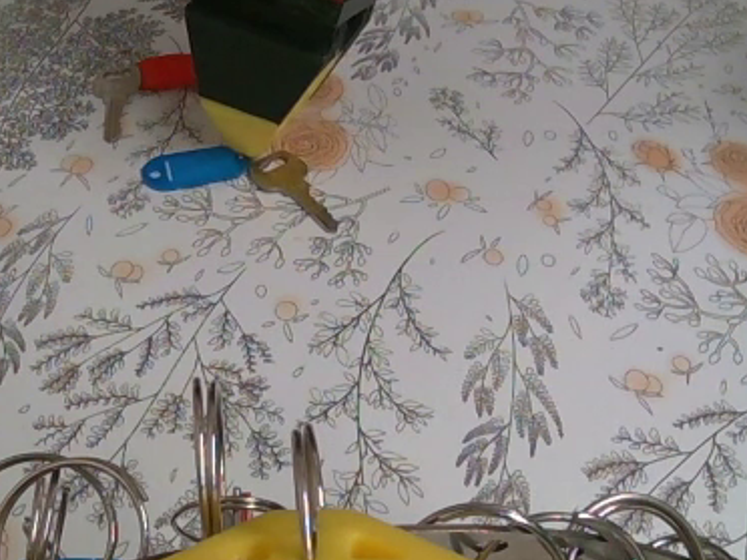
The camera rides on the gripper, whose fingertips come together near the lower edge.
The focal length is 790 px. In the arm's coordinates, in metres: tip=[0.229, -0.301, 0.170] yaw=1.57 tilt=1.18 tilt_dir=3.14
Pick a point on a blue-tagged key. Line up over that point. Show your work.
Blue-tagged key: at (191, 169)
Going straight down, the gripper lands: below the image
Gap right in the image ~ -0.049 m
Gap up in the image ~ 0.225 m
Image right, in the arm's axes = (cos(yaw), sin(yaw)) = (cos(1.57), sin(1.57)) = (0.001, 1.000)
Image up, in the arm's axes = (-sin(yaw), cos(yaw)) = (-1.000, 0.001)
Move = gap right * image right + gap up * image up = -0.049 * (0.001, 1.000) + 0.225 * (-1.000, 0.001) = (-0.225, -0.049) m
Target = tip + move = (0.229, -0.301) + (-0.225, -0.049) = (0.004, -0.350) m
Length of the move = sqrt((-0.225)**2 + (-0.049)**2) = 0.230 m
Lined up already (within 0.02 m)? 0.230 >= 0.02, so no
